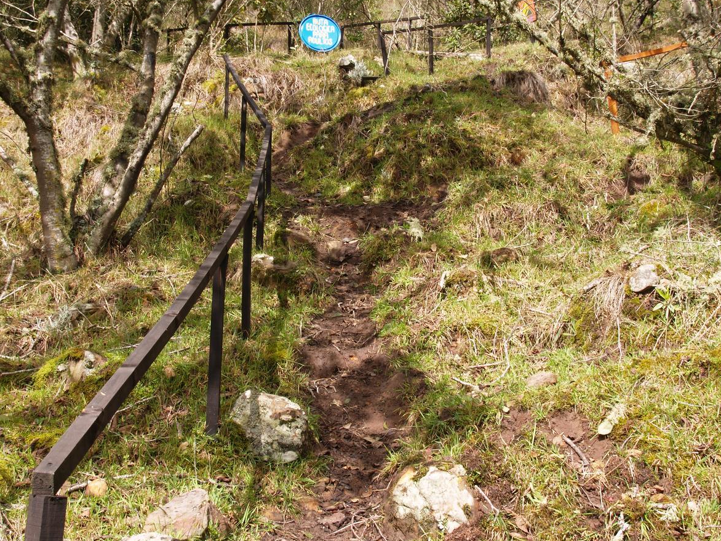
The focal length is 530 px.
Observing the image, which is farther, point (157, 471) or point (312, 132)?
point (312, 132)

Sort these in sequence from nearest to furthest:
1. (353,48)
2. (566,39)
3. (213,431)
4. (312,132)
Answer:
(213,431), (566,39), (312,132), (353,48)

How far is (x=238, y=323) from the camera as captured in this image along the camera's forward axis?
3901mm

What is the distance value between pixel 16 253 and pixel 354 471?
4135 mm

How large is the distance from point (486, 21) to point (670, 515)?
11275 mm

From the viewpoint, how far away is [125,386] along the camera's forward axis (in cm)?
169

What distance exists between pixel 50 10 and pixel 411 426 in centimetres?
440

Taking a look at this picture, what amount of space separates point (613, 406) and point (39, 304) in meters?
4.20

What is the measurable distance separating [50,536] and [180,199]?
16.0 ft

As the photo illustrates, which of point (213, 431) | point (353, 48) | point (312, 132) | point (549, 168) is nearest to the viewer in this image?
point (213, 431)

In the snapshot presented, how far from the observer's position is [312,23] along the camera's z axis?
9.74m

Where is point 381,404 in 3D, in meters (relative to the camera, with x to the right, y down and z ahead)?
(0.13, 0.87, 3.41)

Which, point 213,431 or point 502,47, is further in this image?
point 502,47

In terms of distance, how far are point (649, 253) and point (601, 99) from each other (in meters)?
1.49

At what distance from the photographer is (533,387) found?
3100 mm

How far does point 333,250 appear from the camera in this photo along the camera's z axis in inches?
214

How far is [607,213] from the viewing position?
5292 mm

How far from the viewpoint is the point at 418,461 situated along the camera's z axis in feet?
9.02

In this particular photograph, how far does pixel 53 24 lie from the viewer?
14.5 ft

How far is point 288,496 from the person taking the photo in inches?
102

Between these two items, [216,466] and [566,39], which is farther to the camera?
[566,39]

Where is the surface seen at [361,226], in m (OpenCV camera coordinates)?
(0.01, -0.49, 5.82)

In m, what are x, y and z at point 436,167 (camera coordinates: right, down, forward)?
(0.94, -1.28, 6.50)
